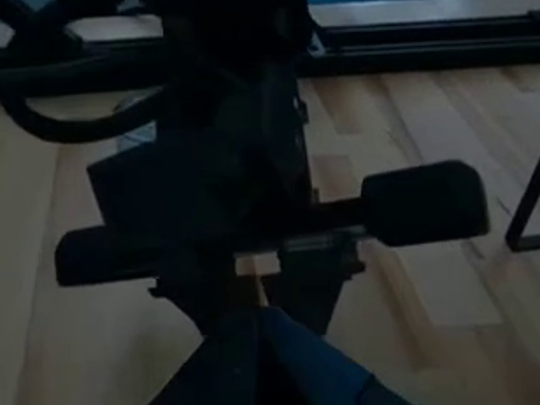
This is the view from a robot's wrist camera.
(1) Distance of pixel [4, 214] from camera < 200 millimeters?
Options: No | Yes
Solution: No
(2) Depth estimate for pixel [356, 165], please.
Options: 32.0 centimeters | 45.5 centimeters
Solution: 45.5 centimeters
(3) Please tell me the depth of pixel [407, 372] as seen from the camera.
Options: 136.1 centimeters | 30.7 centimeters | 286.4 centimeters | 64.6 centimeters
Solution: 30.7 centimeters
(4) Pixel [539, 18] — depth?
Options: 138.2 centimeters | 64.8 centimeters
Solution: 64.8 centimeters
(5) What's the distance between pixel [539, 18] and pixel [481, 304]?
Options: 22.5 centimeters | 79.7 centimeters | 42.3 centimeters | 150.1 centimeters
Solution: 42.3 centimeters
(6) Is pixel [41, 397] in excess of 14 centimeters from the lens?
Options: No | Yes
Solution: Yes
